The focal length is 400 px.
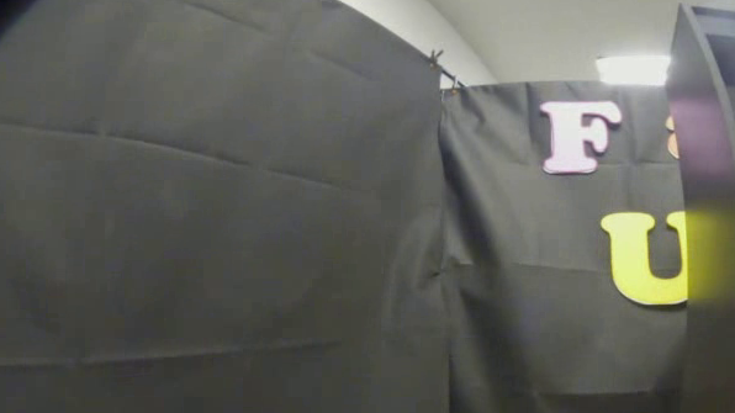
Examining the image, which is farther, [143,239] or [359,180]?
[359,180]

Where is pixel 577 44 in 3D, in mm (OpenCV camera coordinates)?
(1742, -1823, 3023)

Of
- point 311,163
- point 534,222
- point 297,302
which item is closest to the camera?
point 297,302

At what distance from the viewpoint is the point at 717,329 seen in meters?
0.383

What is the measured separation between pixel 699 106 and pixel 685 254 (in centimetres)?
72.0

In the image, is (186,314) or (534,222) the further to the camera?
(534,222)

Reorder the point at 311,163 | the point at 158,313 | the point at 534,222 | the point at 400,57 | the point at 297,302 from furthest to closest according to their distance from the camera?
the point at 400,57, the point at 534,222, the point at 311,163, the point at 297,302, the point at 158,313

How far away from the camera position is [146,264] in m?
0.615

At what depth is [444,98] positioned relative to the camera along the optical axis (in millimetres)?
1552

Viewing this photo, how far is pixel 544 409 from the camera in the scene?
34.49 inches

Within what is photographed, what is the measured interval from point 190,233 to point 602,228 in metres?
1.113

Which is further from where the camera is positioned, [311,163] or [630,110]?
[630,110]

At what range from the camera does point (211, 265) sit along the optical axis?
708 millimetres

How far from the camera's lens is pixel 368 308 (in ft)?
3.122

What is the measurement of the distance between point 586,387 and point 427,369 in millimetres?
464

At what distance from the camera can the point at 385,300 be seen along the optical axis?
1008 millimetres

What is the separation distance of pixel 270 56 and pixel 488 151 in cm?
82.5

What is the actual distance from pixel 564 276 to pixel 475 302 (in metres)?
0.280

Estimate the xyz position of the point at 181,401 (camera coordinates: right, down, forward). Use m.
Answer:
(-0.356, 0.349, 0.568)

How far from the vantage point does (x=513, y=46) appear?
3344mm

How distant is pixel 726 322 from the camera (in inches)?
13.61

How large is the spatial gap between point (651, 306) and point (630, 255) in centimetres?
19.7

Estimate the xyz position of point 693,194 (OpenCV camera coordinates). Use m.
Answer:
(0.587, -0.063, 0.551)
